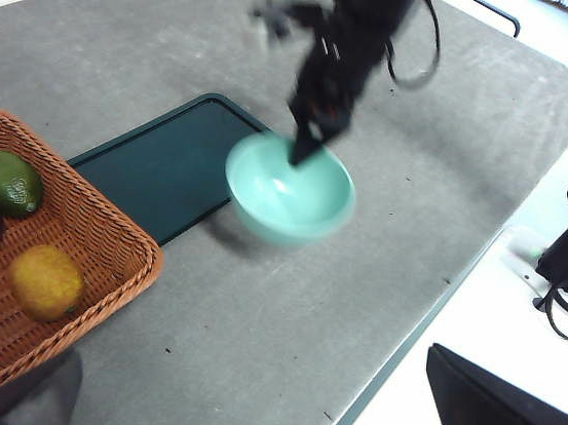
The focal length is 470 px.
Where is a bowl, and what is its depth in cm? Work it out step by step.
Location: (291, 204)
Endpoints: (226, 174), (352, 212)
Apparent span = √((352 - 226)² + (212 - 174)²) = 132 px
Real span ≈ 13.2 cm
Depth = focal length · real span / apparent span = 470 · 13.2 / 132 = 47.0 cm
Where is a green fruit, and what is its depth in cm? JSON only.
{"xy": [0, 175], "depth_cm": 45.3}
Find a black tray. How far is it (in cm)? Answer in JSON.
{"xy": [160, 171], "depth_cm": 56.7}
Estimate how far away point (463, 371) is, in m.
0.104
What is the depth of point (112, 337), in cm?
43.7
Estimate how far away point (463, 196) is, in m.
0.617
